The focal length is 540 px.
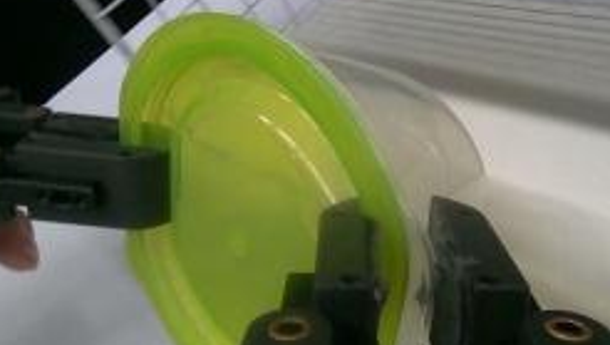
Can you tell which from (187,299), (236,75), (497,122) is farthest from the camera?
(497,122)

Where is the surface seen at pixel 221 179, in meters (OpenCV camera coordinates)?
(-0.023, 0.002, 0.155)

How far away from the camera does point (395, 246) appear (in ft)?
0.33

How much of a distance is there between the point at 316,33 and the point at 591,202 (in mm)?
212

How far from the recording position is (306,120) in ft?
0.42

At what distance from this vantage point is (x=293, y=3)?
1.284 feet

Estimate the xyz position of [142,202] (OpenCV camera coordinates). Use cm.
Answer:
(-4.4, 0.8, 15.2)

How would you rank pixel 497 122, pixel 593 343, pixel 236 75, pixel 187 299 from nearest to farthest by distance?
pixel 593 343, pixel 236 75, pixel 187 299, pixel 497 122

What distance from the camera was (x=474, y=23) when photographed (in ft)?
0.96

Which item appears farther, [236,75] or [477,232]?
[236,75]

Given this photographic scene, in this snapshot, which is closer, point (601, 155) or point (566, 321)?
point (566, 321)

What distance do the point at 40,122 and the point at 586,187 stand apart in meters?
0.20

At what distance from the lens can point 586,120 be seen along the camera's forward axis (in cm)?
22.1

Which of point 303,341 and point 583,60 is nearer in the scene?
point 303,341

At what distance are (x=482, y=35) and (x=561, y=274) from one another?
0.15 metres

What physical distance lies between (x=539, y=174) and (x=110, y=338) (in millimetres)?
217

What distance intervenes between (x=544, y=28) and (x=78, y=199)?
0.756ft

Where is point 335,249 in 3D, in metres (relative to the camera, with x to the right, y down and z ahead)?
(0.005, 0.013, 0.087)

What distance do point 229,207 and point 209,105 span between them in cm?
2.9

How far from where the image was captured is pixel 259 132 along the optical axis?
5.56 inches

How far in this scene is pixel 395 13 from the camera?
0.33m

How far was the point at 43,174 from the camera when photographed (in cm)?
15.2

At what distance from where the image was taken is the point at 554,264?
186 mm
